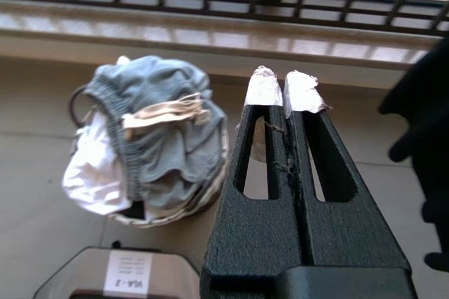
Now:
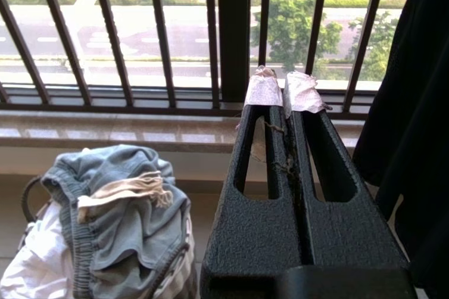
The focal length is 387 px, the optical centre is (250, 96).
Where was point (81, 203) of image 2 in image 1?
[126, 123]
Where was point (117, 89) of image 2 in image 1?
out of view
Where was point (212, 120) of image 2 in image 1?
[247, 21]
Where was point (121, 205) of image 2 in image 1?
[163, 126]
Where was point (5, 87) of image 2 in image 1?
out of view
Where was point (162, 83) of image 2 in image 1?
out of view
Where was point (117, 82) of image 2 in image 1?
out of view
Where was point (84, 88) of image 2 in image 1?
out of view
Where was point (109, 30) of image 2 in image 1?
out of view
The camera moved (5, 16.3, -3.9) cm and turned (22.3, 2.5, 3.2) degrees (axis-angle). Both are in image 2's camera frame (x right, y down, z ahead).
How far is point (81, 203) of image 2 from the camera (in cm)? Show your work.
Match in image 1: (126, 123)
Lens distortion: small
Without the rotation = (126, 123) rotated by (-22.3, -2.5, -3.2) degrees = (98, 298)
Parallax in y = 298 - 203 = 95 px
Pixels from centre = 298 - 96 = 202 px
Depth = (focal length × move down - pixels from centre × move ahead) / parallax = (387 × 16.3 - 202 × (-3.9)) / 95 = (6308.1 - (-787.8)) / 95 = 7095.9 / 95 = 74.7 cm
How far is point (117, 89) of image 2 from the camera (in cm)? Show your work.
Match in image 1: out of view, so can't triangulate
Depth ≈ 132.4 cm
